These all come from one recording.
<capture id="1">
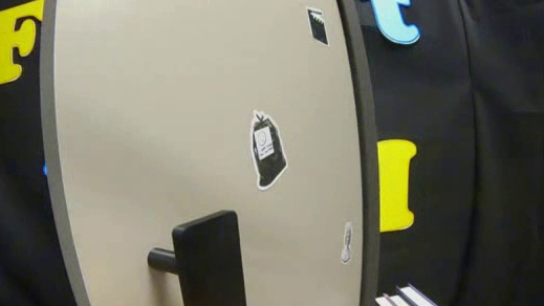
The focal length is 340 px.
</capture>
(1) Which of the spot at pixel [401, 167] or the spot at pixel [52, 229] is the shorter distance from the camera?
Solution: The spot at pixel [52, 229]
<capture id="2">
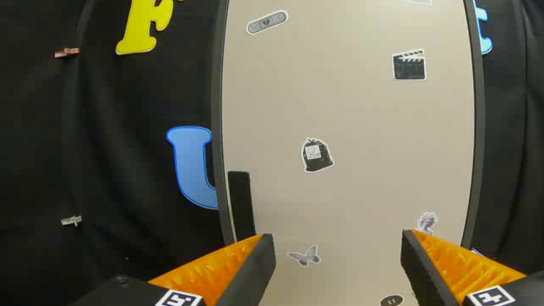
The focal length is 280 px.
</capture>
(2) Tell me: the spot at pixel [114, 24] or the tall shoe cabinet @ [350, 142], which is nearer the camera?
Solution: The tall shoe cabinet @ [350, 142]
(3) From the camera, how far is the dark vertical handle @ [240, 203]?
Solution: Around 0.363 m
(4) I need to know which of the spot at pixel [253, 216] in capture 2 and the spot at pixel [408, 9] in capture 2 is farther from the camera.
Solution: The spot at pixel [253, 216] in capture 2
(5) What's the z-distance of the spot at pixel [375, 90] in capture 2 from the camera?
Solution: Around 0.297 m
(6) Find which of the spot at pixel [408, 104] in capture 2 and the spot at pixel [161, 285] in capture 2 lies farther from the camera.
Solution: The spot at pixel [408, 104] in capture 2
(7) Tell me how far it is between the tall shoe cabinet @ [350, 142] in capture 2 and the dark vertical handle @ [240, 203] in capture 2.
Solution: Around 0.170 m
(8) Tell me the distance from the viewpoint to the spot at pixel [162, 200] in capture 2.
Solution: Around 0.855 m
